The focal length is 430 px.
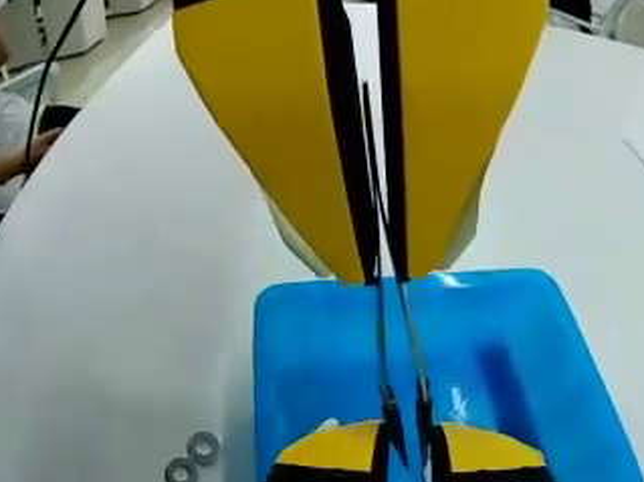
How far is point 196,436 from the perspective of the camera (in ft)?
0.552

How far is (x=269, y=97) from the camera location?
0.056m

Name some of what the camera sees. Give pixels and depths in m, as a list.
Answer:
- container [533, 368]: 0.161 m
- washers [192, 458]: 0.160 m

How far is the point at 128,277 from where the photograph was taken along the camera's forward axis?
0.765ft

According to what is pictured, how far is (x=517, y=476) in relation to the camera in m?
0.071

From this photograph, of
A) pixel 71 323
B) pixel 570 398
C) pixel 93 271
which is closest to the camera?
pixel 570 398

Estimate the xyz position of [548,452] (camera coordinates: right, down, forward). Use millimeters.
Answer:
(89, 90, 143)

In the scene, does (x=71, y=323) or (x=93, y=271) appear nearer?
(x=71, y=323)

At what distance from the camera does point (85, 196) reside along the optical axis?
288 millimetres

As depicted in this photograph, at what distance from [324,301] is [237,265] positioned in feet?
0.309

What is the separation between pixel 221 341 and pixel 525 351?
0.469 feet

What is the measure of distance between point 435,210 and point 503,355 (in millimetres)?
150

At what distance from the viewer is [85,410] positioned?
0.570 feet

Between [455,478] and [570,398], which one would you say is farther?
[570,398]

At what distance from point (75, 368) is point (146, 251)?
0.280 ft

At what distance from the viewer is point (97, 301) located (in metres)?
0.221

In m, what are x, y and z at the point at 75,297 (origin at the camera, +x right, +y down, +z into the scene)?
(-0.148, 0.033, 0.222)

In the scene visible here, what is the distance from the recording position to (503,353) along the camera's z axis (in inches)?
7.16
